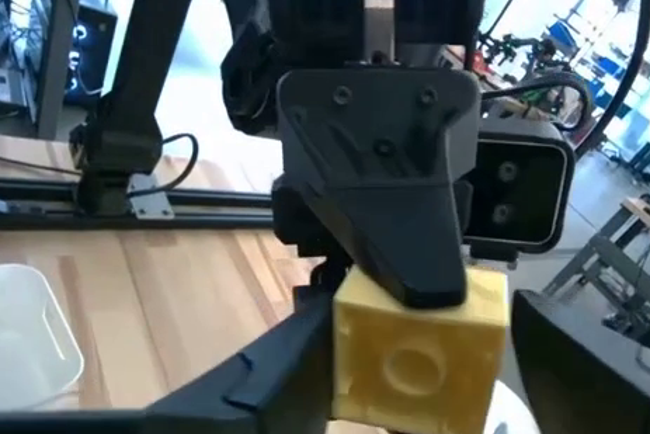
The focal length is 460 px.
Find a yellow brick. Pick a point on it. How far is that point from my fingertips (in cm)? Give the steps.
Where the fingertips would meet: pixel (436, 318), depth ≈ 10.9 cm
Yellow brick: pixel (416, 356), depth ≈ 8.6 cm
Ahead = object depth - fingertip depth = 8.6 - 10.9 = -2.3 cm
Right of the fingertips ≈ -0.6 cm
Down from the fingertips ≈ 0.3 cm
Total distance = sqrt(ahead^2 + right^2 + down^2) = sqrt((-2.3)^2 + (-0.6)^2 + 0.3^2) = 2.4 cm
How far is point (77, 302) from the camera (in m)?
0.50
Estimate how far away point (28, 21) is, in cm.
173.5
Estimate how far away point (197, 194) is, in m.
0.72
